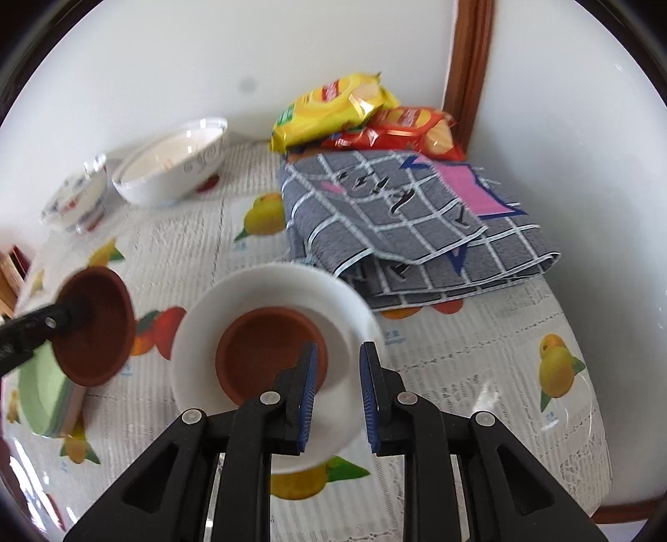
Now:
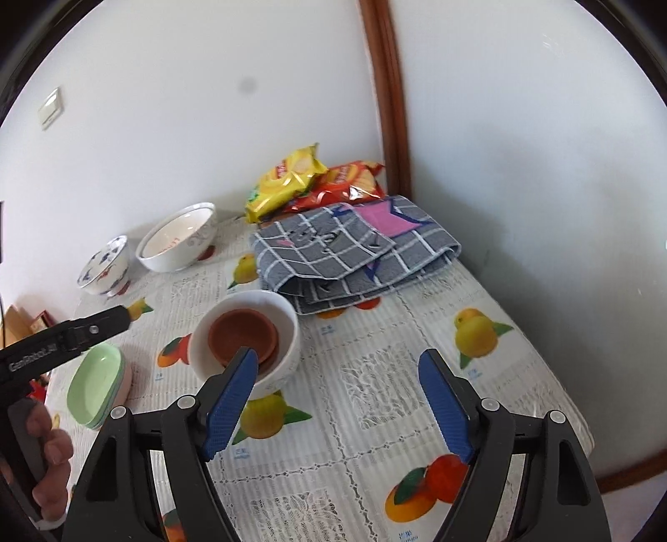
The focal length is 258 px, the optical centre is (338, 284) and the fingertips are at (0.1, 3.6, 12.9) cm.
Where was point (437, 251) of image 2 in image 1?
[539, 256]
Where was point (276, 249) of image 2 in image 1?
[327, 198]
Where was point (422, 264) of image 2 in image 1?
[520, 267]
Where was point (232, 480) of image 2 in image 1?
out of view
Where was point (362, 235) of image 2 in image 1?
[442, 203]
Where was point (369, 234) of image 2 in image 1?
[452, 204]
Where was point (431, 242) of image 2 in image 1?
[530, 240]
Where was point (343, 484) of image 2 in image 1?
out of view
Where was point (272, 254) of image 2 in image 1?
[324, 206]
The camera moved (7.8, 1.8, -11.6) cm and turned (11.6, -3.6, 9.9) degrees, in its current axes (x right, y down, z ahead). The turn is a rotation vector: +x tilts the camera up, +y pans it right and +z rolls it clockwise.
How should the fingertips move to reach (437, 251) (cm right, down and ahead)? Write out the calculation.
Match in image 1: (539, 256)
Lens distortion: too large to triangulate
Depth ≈ 29.4 cm
Right of the camera ≈ 11.9 cm
Down from the camera ≈ -4.0 cm
Offset = (right, down, depth) − fingertips = (11.9, -4.0, 29.4) − (0.1, 3.6, 12.9) = (11.8, -7.6, 16.5) cm
Would the fingertips close on that exact spot? no
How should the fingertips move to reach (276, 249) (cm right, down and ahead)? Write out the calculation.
Match in image 1: (327, 198)
Lens distortion: small
Without the rotation = (327, 198) rotated by (-11.6, 3.6, -9.9) degrees = (334, 255)
Shift in x = 334 − 276 = 58 px
Pixels from centre = 334 − 338 = -4 px
Depth = (focal length × move right − pixels from centre × move ahead) / shift = (258 × 7.8 − (-4) × (-11.6)) / 58 = (2012.4 − 46.4) / 58 = 1966 / 58 = 33.9 cm
Right of the camera ≈ -8.5 cm
Down from the camera ≈ -4.7 cm
Offset = (right, down, depth) − fingertips = (-8.5, -4.7, 33.9) − (0.1, 3.6, 12.9) = (-8.6, -8.3, 21.0) cm
Would the fingertips close on that exact spot? no
